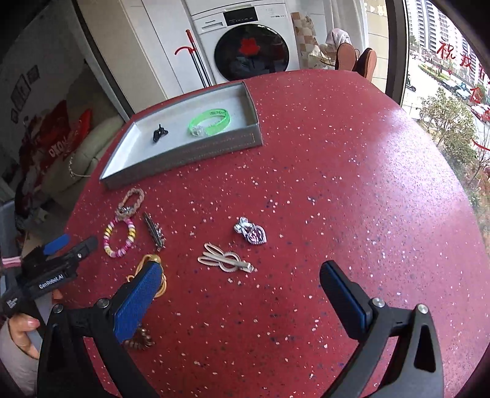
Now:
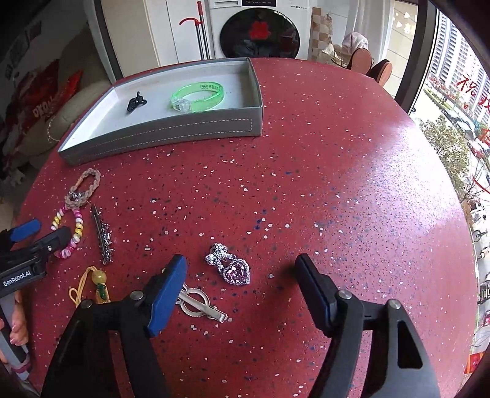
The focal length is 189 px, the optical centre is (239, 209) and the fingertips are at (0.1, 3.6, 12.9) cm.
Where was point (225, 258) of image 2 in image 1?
[247, 227]
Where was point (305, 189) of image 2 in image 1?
[299, 177]
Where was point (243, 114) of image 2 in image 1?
[246, 131]
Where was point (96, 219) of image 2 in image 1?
[148, 222]
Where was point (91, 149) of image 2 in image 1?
[130, 174]
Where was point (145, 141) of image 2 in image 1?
[176, 162]
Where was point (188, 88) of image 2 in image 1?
[200, 116]
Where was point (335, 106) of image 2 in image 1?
[321, 108]
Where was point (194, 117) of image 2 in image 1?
[211, 139]
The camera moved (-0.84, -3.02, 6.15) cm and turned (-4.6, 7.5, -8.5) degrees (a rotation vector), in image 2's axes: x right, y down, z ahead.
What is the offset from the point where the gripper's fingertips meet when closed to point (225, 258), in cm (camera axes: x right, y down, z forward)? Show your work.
Same point in image 1: (247, 227)
Lens distortion: small
With the camera's turn undone = (247, 227) rotated by (4.6, -7.5, 8.5) degrees = (221, 211)
Disparity in y = 211 - 258 = -47 px
Pixels from centre = 211 - 209 = 2 px
Depth = (focal length × move down - pixels from centre × move ahead) / disparity = (189 × (-3.02) - 2 × 6.15) / (-47) = (-570.78 - 12.3) / (-47) = -583.08 / (-47) = 12.4 cm
Right of the camera = (x - centre x) × depth / focal length = (225 - 239) × 12.4 / 189 = -0.9 cm
Down from the camera = (y - centre y) × depth / focal length = (258 - 209) × 12.4 / 189 = 3.2 cm
From the fingertips = (right, down, depth) - fingertips = (-0.9, 3.2, 12.4) - (0.1, 3.6, 12.9) = (-1.0, -0.4, -0.5) cm
Between the fingers? yes
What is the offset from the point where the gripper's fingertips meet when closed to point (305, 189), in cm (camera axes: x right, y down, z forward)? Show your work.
Same point in image 1: (299, 177)
Lens distortion: small
With the camera's turn undone = (299, 177) rotated by (4.6, -7.5, 8.5) degrees = (279, 170)
Disparity in x = 279 - 305 = -26 px
Pixels from centre = 279 - 239 = 40 px
Depth = (focal length × move right - pixels from centre × move ahead) / disparity = (189 × (-0.84) - 40 × 6.15) / (-26) = (-158.76 - 246) / (-26) = -404.76 / (-26) = 15.6 cm
Right of the camera ≈ 5.7 cm
Down from the camera ≈ -1.7 cm
From the fingertips = (right, down, depth) - fingertips = (5.7, -1.7, 15.6) - (0.1, 3.6, 12.9) = (5.6, -5.3, 2.7) cm
Between the fingers? no
